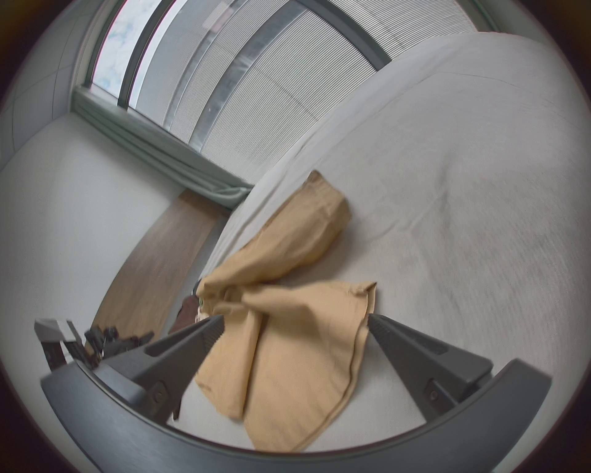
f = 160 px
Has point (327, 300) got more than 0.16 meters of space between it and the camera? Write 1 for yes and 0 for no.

0

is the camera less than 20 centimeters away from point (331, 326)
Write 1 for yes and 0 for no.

1

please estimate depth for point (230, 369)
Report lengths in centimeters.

About 17.8 centimeters.

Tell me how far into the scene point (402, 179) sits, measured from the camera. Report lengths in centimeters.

About 14.4 centimeters.

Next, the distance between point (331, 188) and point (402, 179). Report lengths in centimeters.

About 12.1 centimeters.

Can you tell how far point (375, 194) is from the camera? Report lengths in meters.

About 0.165 meters.

